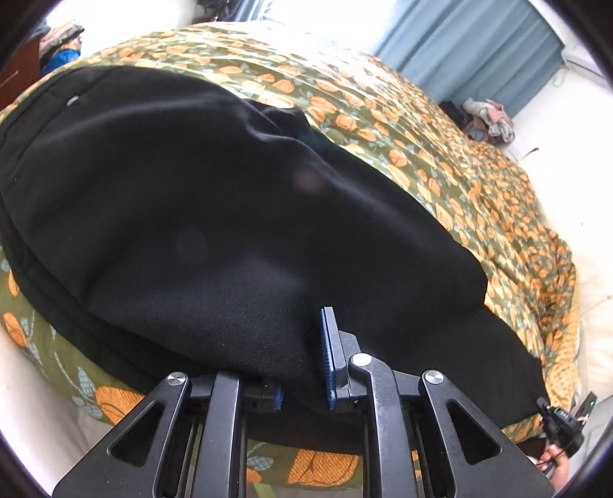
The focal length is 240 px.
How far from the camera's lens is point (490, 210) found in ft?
1.93

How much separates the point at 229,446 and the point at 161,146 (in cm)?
15.5

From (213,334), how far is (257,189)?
0.09 m

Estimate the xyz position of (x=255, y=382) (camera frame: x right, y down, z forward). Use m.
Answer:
(-0.019, 0.050, 0.082)

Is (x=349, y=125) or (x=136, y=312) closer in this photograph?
(x=136, y=312)

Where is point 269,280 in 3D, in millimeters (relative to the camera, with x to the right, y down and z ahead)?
(-18, 14, 123)

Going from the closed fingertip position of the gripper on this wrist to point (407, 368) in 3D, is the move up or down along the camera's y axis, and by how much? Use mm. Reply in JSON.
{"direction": "down", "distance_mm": 57}

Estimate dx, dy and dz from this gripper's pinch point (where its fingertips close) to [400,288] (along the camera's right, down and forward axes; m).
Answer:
(0.074, -0.008, 0.040)

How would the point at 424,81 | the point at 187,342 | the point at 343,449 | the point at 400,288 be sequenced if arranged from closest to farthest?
the point at 187,342 < the point at 343,449 < the point at 400,288 < the point at 424,81

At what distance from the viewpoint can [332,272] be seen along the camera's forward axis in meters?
0.15

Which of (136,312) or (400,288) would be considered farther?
(400,288)

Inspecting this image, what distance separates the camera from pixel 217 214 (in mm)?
130

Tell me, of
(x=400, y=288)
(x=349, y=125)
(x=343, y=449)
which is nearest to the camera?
(x=343, y=449)

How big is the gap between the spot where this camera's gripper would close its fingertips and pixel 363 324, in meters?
0.05

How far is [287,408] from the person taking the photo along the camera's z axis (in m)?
0.12

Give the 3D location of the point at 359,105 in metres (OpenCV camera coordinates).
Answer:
(0.110, -0.297, 0.398)

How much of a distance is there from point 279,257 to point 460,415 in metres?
0.12

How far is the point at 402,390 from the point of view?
0.237 feet

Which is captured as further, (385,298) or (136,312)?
(385,298)

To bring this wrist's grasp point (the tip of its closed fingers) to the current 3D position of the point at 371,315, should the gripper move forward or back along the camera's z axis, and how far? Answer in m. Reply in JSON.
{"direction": "forward", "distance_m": 0.026}

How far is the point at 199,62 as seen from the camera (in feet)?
0.96

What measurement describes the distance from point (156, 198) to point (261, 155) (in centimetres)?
7.4

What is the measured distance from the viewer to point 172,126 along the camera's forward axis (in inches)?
4.72

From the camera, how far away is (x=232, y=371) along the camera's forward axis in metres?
0.08

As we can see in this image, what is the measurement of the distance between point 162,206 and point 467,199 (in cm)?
60.4

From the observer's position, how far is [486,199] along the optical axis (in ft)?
2.00

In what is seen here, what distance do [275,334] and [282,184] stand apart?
0.313 feet
